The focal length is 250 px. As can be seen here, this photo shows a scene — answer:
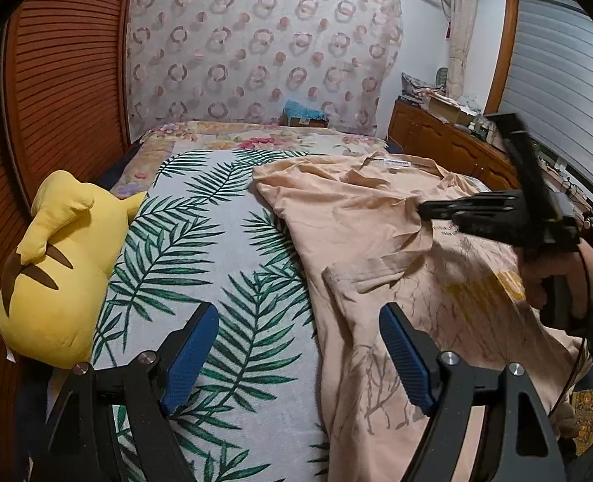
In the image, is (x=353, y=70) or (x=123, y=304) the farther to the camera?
(x=353, y=70)

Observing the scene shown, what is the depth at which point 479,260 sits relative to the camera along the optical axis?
0.26 m

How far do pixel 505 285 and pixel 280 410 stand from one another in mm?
290

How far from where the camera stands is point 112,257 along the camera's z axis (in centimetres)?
39.9

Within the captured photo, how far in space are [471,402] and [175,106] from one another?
221.2 centimetres

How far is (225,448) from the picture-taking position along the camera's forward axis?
0.10 metres

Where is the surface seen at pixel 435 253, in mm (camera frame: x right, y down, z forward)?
(155, 14, 256)

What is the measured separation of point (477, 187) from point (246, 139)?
1.01 m

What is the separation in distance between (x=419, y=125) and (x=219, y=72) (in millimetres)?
1667

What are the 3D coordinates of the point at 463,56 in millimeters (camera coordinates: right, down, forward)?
(1479, -1645, 1437)

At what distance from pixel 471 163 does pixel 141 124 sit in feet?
8.24

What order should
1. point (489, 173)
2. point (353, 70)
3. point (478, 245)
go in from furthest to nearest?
point (353, 70)
point (489, 173)
point (478, 245)

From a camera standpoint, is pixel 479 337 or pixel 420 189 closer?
pixel 479 337

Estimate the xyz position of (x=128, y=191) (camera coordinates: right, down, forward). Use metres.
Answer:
(-0.486, -0.143, 0.611)

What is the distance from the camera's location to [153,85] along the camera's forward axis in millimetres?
1493

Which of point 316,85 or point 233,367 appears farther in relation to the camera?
point 316,85

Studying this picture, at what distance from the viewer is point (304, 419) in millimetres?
125

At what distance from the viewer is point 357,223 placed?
27.0 centimetres

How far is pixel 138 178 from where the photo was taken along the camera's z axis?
679mm

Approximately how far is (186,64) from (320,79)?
108.4cm

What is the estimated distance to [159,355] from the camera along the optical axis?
73mm

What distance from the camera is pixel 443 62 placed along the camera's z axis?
173.2 centimetres

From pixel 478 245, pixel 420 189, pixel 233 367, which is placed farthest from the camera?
pixel 420 189
